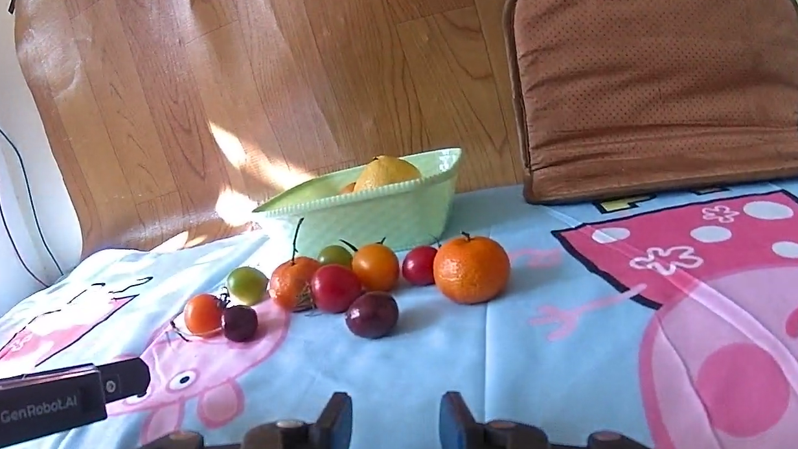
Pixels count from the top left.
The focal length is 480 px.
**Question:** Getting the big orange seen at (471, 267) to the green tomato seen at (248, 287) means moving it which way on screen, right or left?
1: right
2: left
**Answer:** 2

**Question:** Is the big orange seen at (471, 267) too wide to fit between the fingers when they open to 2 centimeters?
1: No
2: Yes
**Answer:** 2

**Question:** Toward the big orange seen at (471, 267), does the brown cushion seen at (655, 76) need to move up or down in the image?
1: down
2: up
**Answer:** 1

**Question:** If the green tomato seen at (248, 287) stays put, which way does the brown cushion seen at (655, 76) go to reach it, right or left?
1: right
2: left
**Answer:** 2

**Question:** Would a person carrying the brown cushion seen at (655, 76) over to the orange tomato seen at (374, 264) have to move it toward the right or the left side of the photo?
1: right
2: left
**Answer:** 2

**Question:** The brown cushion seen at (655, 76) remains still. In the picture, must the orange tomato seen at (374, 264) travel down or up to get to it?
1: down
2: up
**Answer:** 2

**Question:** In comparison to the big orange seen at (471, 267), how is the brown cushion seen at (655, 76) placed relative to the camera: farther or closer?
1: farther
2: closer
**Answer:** 1

